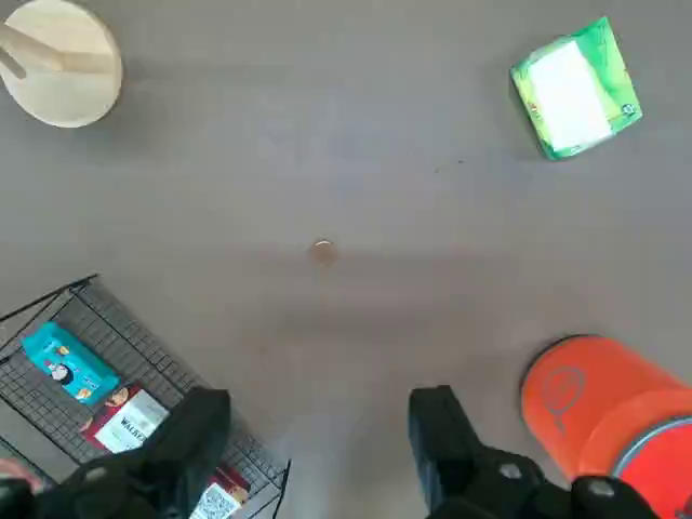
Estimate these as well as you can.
### Is the spot at x=356, y=31 less than 200mm from the camera?
no

### If I drew a straight line from the spot at x=348, y=424 to the spot at x=543, y=215, how long would it be, in millimetres?
Somewhere around 409mm.

### Can you tell how far the spot at x=216, y=66 is from the camera, in millimetres?
Roughly 533mm.

### Find the distance between the spot at x=385, y=301 and the camera. Measure in millimetres.
I'd say 590mm.

